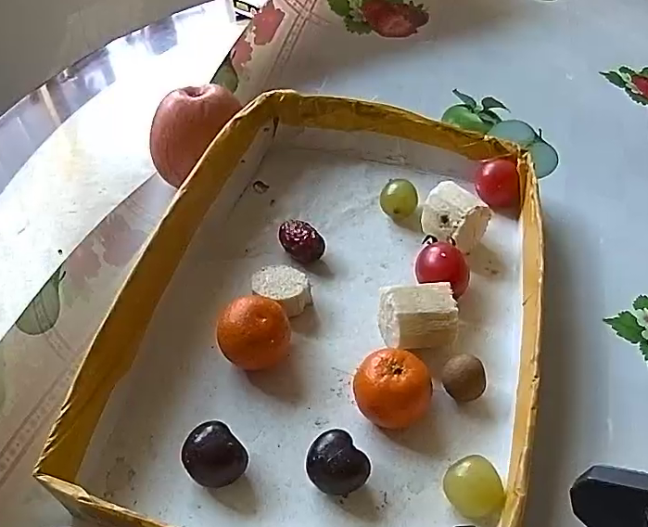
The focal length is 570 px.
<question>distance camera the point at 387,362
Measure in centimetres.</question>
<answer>24.4</answer>
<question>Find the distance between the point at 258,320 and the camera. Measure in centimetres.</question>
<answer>25.9</answer>
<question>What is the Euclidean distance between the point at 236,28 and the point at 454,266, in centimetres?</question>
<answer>50.1</answer>
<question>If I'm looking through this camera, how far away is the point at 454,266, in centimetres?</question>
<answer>29.2</answer>
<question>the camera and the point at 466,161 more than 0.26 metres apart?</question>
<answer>yes</answer>
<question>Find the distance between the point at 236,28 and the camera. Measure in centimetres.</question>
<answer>66.2</answer>
